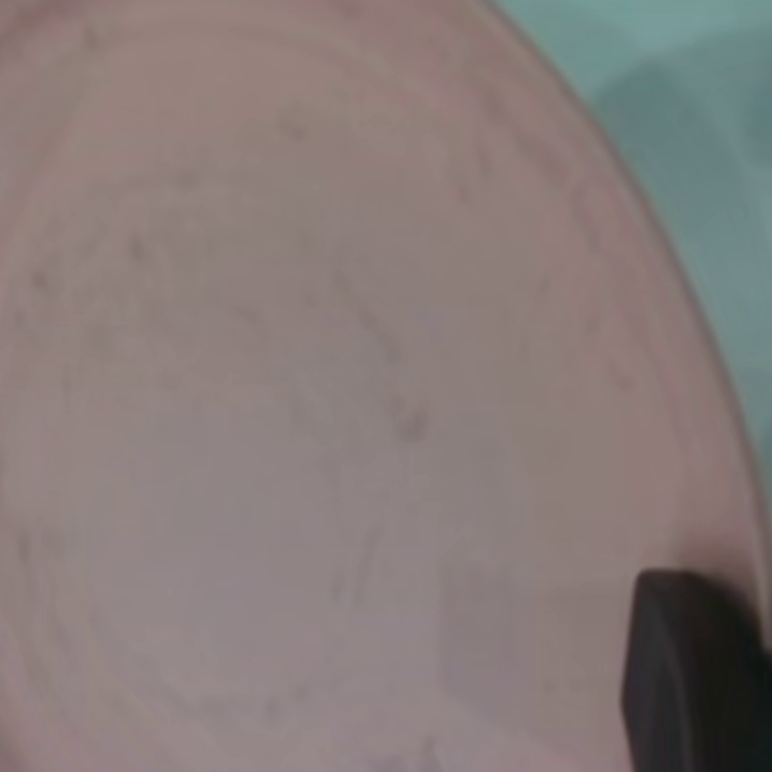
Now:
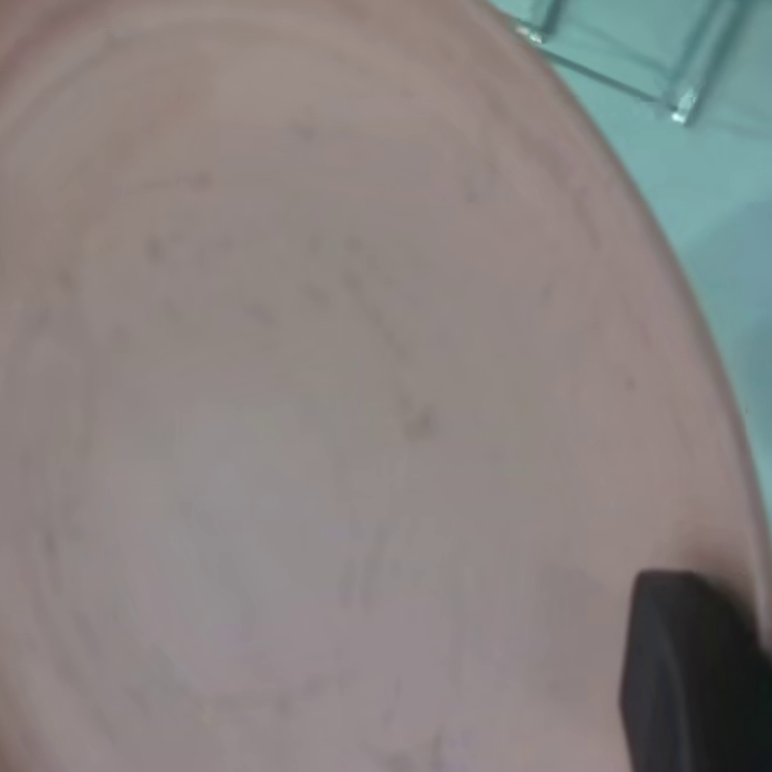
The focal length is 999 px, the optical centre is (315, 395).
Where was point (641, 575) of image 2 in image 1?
on the gripper
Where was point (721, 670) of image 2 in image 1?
on the gripper
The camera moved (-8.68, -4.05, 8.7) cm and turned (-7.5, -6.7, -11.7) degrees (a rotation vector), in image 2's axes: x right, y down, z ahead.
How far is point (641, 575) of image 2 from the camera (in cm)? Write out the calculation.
In image 1: it moves with the camera, so can't triangulate
Estimated depth ≈ 12.2 cm
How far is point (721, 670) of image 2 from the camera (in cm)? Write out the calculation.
In image 1: it moves with the camera, so can't triangulate
Estimated depth ≈ 9.8 cm
